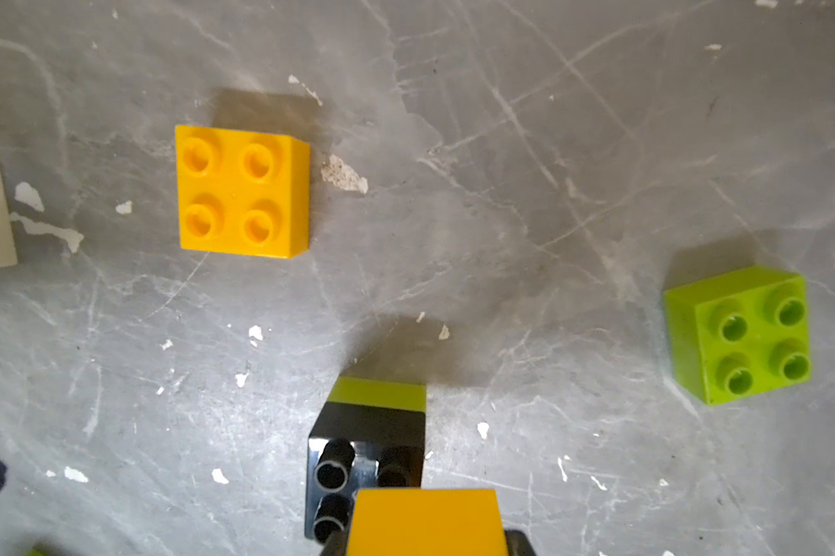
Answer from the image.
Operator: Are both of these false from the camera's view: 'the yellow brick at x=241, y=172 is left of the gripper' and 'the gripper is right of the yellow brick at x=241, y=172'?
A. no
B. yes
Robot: A
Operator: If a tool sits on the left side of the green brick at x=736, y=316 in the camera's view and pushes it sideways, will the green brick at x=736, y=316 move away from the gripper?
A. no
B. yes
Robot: B
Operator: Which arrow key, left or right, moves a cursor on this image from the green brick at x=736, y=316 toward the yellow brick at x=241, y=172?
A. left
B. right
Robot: A
